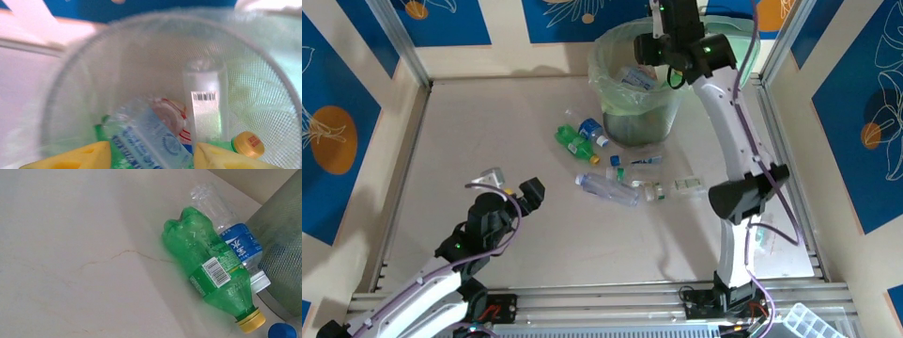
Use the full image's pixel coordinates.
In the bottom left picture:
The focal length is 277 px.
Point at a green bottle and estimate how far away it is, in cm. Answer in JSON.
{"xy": [213, 271], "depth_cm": 29.7}
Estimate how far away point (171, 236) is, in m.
0.323
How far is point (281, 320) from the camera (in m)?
0.413
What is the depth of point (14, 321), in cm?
20.4
